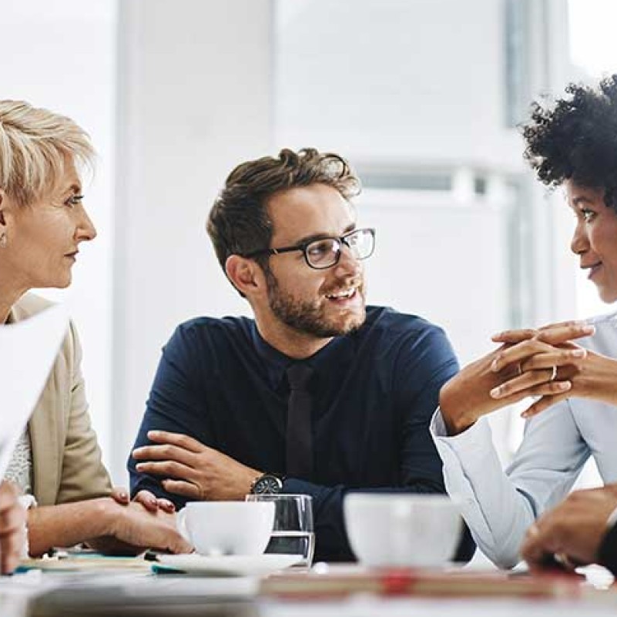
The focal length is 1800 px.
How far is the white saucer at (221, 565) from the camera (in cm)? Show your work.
Edge pixels: (157, 565), (300, 565)
Physical span ~ 13.3 cm
Apparent span = 300 - 157 = 143 px
Depth = focal length * physical span / apparent span = 1800 * 13.3 / 143 = 167.4 cm
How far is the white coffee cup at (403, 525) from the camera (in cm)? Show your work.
Edge pixels: (345, 528), (463, 528)
Physical span ~ 8.9 cm
Apparent span = 463 - 345 = 118 px
Depth = focal length * physical span / apparent span = 1800 * 8.9 / 118 = 135.8 cm
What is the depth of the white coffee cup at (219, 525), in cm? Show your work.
Edge pixels: (178, 528), (273, 527)
Physical span ~ 9.0 cm
Apparent span = sqrt((273 - 178)**2 + (528 - 527)**2) = 95 px
Depth = focal length * physical span / apparent span = 1800 * 9.0 / 95 = 170.5 cm
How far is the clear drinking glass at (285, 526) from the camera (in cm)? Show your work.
Edge pixels: (300, 494), (300, 564)
Physical span ~ 7.0 cm
Apparent span = 564 - 494 = 70 px
Depth = focal length * physical span / apparent span = 1800 * 7.0 / 70 = 180.0 cm
